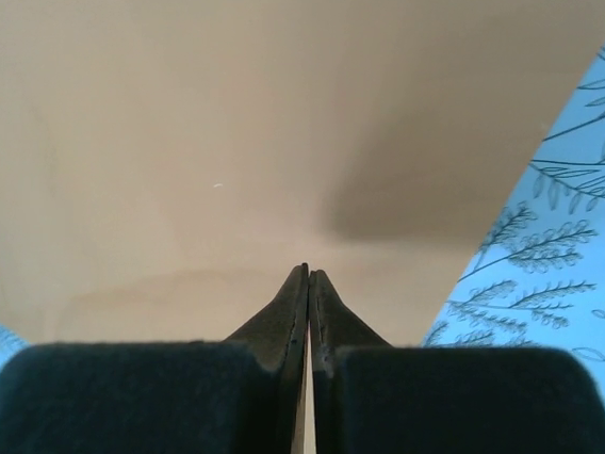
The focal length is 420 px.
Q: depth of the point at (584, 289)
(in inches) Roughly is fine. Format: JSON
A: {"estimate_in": 5}
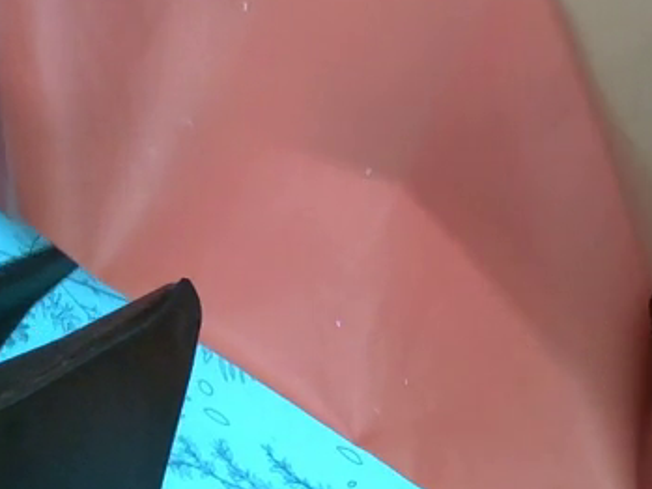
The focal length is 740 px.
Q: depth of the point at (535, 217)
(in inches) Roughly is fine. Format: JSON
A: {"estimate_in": 6}
